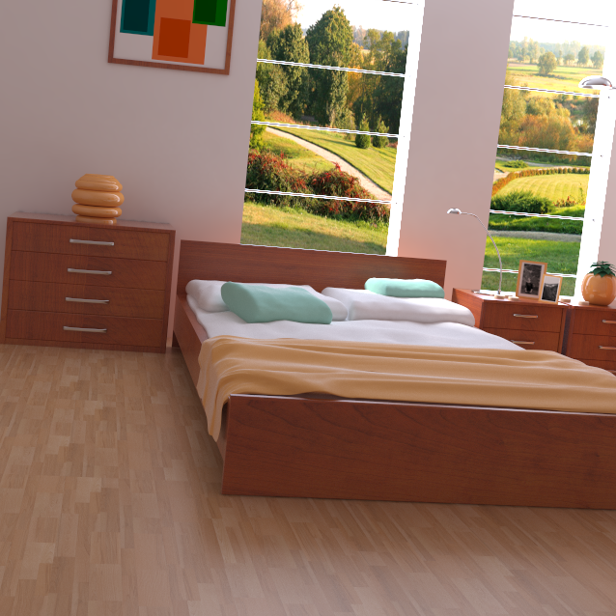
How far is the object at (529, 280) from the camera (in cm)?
430.8
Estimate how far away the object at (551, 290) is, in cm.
421.2
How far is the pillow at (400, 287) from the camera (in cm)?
430.6
